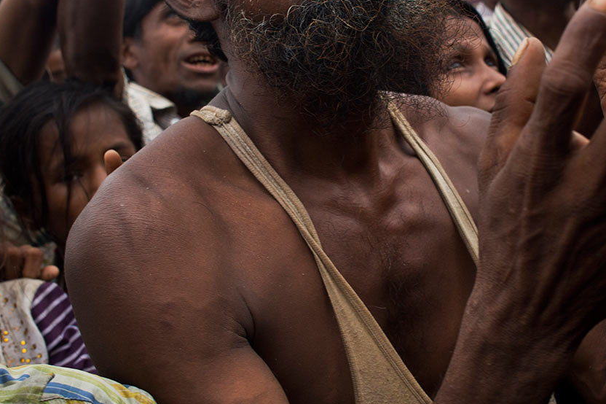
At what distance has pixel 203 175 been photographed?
1.92 meters

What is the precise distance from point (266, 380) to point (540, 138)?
0.81 metres

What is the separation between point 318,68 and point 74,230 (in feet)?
2.46

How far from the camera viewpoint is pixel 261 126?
2126mm

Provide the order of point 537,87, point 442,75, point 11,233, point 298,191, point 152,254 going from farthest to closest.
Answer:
point 11,233, point 442,75, point 298,191, point 152,254, point 537,87

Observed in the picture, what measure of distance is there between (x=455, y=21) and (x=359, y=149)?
29.4 inches

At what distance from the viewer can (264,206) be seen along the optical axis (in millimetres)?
1924

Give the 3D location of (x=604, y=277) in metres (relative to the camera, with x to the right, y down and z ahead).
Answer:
(0.49, 0.12, 1.26)

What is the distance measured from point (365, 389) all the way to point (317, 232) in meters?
0.41

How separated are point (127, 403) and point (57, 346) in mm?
1069

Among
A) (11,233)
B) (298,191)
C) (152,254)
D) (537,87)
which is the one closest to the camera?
(537,87)

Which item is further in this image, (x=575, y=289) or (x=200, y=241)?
(x=200, y=241)

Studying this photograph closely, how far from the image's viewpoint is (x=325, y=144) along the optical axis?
83.7 inches

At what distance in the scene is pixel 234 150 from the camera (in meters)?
2.01

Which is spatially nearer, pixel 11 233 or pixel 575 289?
pixel 575 289

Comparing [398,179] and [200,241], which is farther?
[398,179]

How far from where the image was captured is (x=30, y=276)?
2.68 metres

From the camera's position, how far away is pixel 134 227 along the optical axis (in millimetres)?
1731

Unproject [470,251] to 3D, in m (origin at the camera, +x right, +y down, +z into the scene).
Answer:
(0.44, 0.13, 2.05)

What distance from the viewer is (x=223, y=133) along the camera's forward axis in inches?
80.3

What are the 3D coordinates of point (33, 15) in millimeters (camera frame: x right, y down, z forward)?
(-1086, -751, 3203)

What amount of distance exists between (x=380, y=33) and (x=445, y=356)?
0.87m

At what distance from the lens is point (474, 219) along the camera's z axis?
6.98 feet
